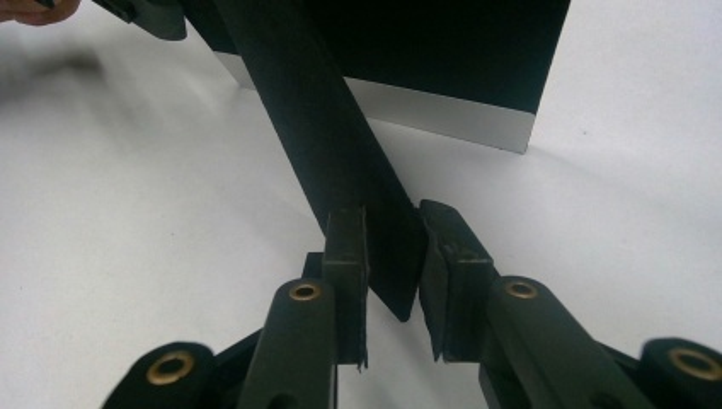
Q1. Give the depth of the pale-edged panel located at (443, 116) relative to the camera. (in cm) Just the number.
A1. 15.6

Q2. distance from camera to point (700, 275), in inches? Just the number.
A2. 4.7

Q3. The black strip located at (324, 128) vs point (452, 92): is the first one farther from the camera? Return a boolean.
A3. false

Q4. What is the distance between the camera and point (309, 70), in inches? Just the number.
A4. 3.4

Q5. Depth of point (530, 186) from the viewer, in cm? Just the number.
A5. 14.7

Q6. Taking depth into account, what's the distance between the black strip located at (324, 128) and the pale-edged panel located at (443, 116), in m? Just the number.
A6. 0.081

